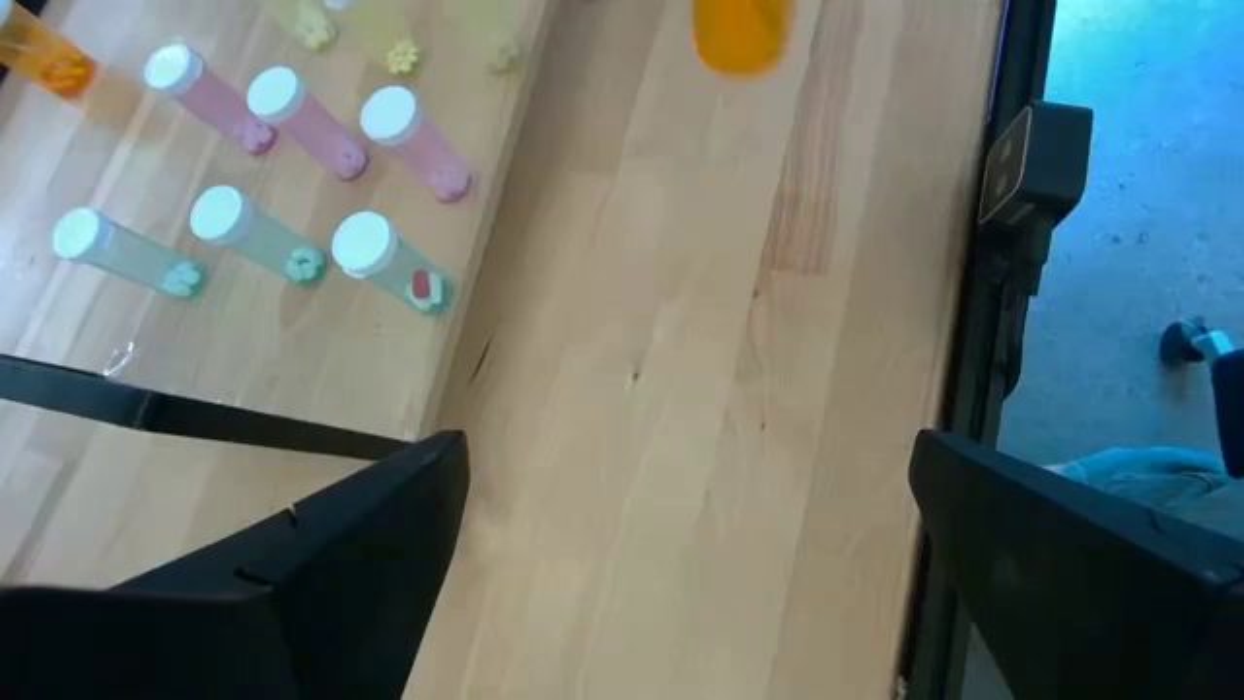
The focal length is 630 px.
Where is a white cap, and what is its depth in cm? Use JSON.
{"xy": [364, 240], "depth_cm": 25.9}
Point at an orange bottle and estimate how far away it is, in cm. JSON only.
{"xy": [724, 37], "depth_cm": 38.0}
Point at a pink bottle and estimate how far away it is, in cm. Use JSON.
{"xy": [282, 105], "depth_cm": 28.9}
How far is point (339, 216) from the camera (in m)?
0.34
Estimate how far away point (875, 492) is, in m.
0.30
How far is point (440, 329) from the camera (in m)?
0.31
